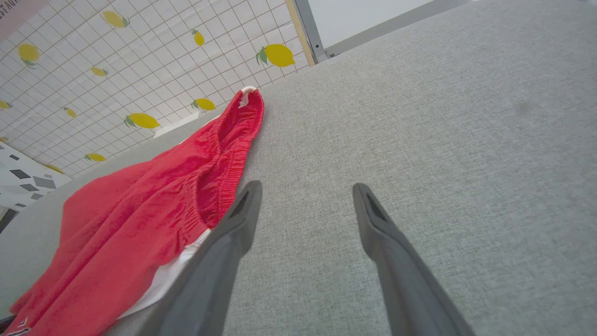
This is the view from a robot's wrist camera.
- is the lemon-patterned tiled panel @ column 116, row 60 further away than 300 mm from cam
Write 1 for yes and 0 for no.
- 1
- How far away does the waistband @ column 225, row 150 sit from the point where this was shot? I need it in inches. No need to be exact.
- Estimated at 10 in.
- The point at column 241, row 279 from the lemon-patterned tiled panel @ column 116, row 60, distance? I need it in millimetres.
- It comes to 877 mm.
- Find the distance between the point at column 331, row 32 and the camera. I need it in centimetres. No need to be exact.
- 89 cm.
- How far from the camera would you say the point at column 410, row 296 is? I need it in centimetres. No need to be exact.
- Its depth is about 6 cm.
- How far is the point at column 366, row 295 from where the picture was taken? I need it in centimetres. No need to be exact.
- About 13 cm.
